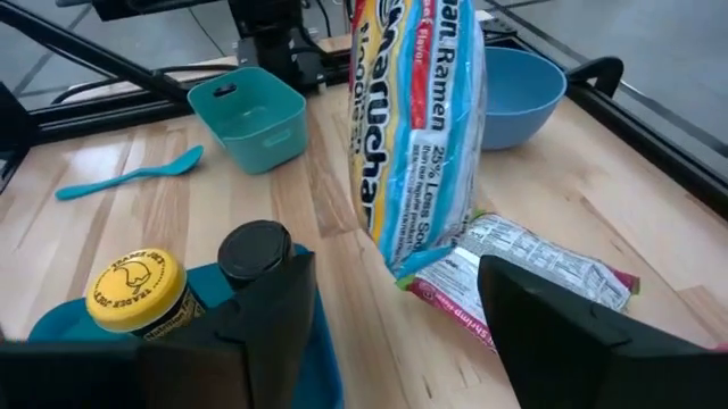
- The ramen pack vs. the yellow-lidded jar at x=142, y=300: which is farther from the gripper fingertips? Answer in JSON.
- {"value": "yellow-lidded jar"}
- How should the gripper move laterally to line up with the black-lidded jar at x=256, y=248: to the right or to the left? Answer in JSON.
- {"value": "left"}
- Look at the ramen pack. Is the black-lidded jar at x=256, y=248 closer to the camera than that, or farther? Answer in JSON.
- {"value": "farther"}
